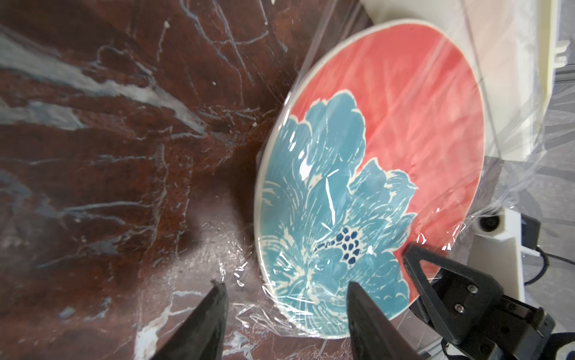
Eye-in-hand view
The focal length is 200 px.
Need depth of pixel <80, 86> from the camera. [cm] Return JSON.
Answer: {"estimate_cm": 7.6}
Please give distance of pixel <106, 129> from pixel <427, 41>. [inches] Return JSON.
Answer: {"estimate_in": 7.2}
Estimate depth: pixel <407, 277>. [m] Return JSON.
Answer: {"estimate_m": 0.199}
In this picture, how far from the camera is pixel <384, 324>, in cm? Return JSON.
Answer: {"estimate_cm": 6.9}
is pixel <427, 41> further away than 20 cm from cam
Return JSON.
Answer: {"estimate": false}
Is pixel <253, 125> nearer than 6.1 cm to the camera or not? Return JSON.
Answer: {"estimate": false}
